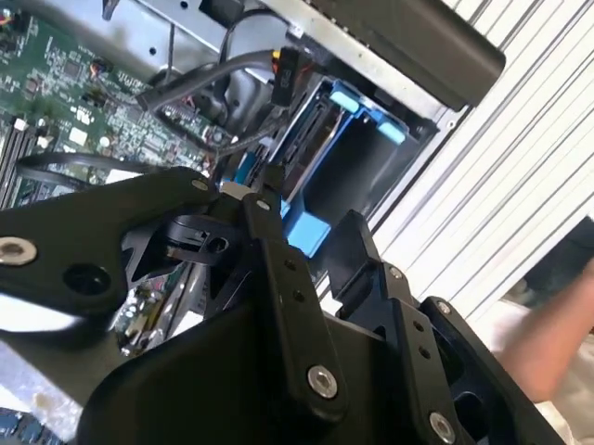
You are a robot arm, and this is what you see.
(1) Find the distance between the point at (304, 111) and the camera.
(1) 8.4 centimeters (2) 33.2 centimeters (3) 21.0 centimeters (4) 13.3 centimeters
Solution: 3
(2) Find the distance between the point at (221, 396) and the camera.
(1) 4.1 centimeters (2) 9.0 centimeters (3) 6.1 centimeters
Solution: 3
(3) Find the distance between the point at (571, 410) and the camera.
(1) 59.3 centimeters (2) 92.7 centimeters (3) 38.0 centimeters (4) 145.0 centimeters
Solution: 1
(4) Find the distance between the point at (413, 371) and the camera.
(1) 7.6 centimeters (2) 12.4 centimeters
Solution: 1
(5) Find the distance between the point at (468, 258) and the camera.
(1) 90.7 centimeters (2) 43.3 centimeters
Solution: 2
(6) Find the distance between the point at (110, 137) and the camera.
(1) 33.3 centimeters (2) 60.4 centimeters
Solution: 1
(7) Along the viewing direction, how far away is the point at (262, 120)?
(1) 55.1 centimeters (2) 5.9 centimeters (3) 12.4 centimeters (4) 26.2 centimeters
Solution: 4
